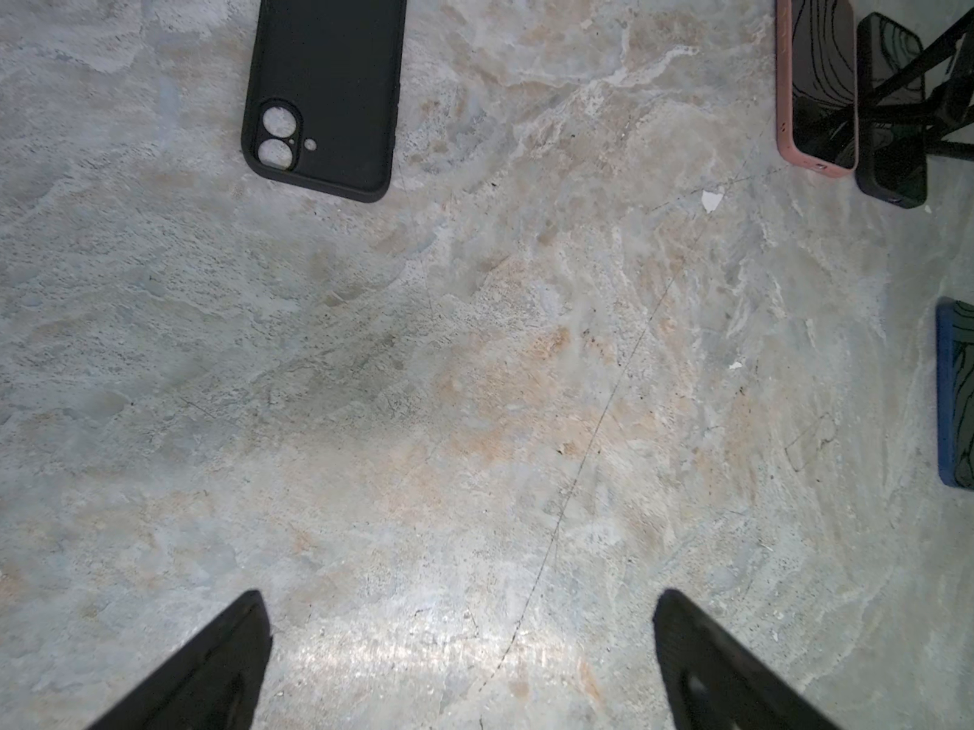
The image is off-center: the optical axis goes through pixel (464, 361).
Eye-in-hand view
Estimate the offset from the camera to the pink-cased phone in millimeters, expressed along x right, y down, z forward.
(250, -168, 313)
